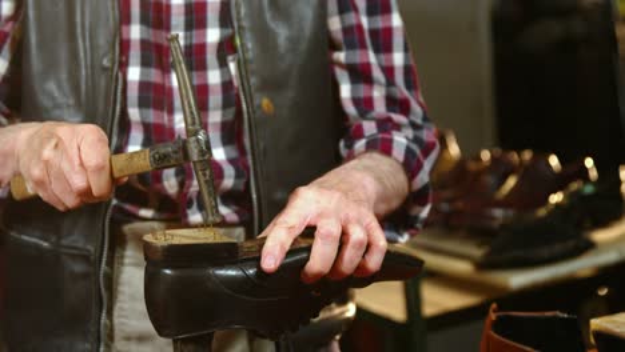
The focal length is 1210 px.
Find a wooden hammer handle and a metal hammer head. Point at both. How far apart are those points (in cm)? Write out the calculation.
Wooden hammer handle: pixel (116, 171), depth ≈ 122.7 cm
Metal hammer head: pixel (195, 136), depth ≈ 117.3 cm
Gap across the image ≈ 9.1 cm
Depth gap = 122.7 − 117.3 = 5.4 cm
Distance = √(gap across the image² + depth gap²) = √(9.1² + 5.4²) = 10.6 cm
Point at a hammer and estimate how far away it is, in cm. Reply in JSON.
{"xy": [166, 150], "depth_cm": 117.2}
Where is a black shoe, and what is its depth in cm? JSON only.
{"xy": [242, 286], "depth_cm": 113.7}
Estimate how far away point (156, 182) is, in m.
1.381
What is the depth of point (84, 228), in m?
1.381
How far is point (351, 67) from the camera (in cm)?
151.0
